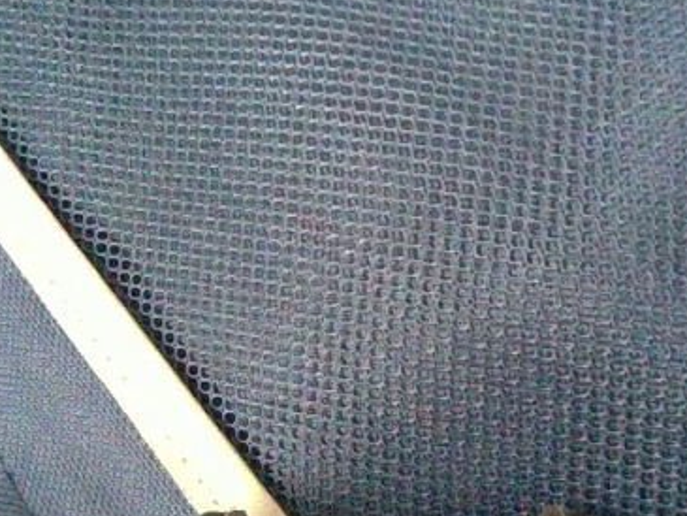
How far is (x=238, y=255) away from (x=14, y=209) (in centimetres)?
3.9

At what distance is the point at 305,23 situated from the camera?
111mm

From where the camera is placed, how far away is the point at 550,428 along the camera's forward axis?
8.8cm

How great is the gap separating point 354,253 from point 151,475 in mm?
41

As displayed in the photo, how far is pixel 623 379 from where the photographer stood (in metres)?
0.086

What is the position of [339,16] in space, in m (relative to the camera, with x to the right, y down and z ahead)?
(0.000, -0.036, 0.111)

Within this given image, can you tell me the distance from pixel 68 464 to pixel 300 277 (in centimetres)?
4.4

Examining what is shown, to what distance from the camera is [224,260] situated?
0.336ft

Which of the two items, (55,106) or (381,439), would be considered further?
(55,106)

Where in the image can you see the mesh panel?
(535,217)

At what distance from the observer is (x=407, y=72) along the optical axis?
0.106 meters

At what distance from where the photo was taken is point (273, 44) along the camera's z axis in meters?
0.111

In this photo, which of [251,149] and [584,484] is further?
[251,149]

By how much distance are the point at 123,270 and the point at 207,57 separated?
0.035 metres

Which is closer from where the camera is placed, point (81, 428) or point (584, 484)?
point (584, 484)

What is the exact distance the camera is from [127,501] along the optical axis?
0.336 ft

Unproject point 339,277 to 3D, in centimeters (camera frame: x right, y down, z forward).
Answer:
(0.0, 0.3, 9.7)

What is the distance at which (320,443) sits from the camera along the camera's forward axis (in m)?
0.092
